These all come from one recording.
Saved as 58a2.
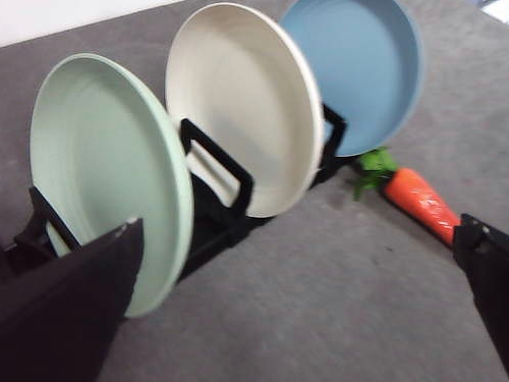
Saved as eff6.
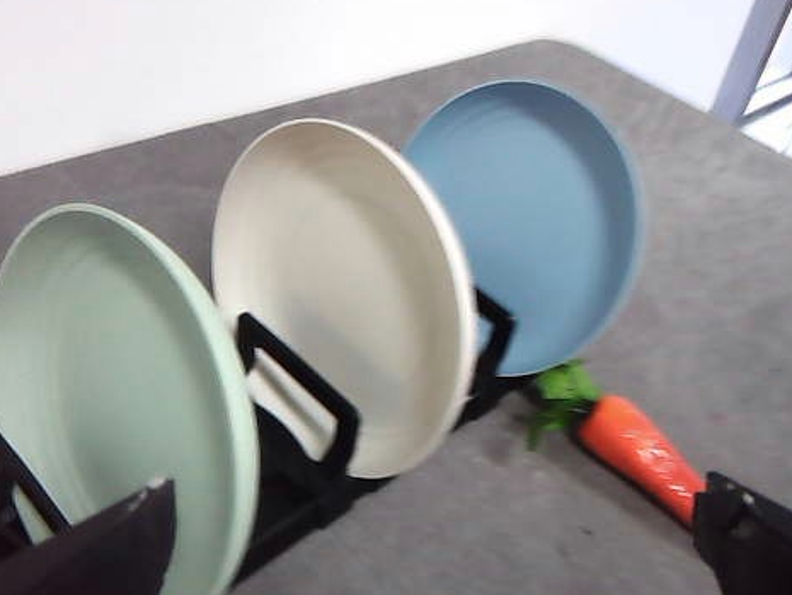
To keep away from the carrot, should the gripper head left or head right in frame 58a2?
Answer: Left.
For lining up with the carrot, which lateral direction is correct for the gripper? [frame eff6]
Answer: Right.
